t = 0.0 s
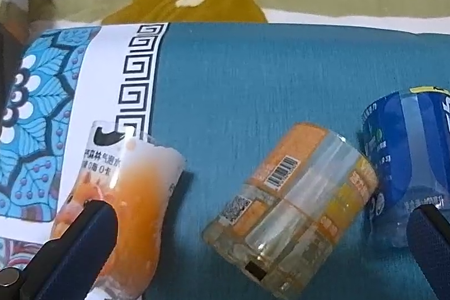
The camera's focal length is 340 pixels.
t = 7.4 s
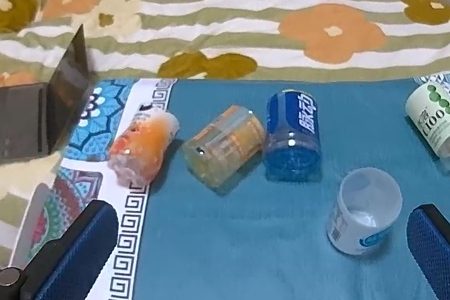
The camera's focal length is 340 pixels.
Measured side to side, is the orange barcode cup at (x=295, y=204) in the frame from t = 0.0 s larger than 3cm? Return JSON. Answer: {"answer": true}
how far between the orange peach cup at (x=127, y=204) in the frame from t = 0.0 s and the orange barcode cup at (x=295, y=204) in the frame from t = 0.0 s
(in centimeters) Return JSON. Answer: {"answer_cm": 8}
